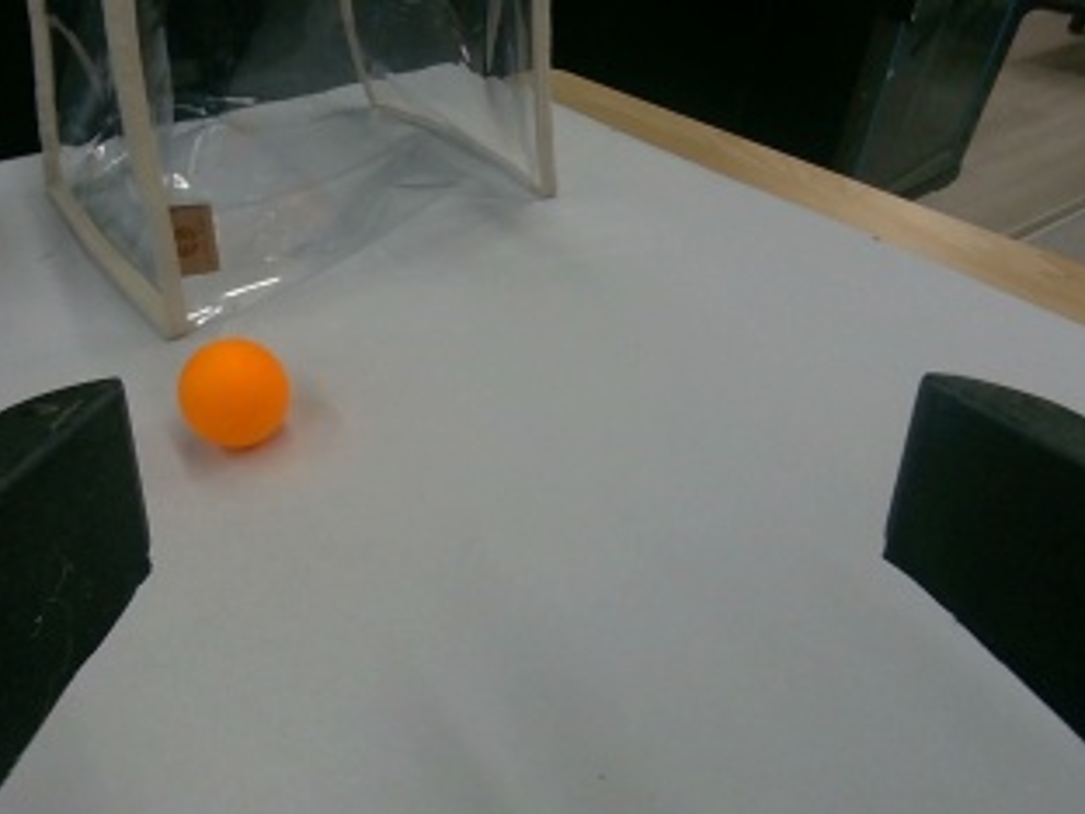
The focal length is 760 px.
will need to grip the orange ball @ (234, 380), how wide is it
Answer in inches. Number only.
1.5
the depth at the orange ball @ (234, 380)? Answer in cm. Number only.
26.8
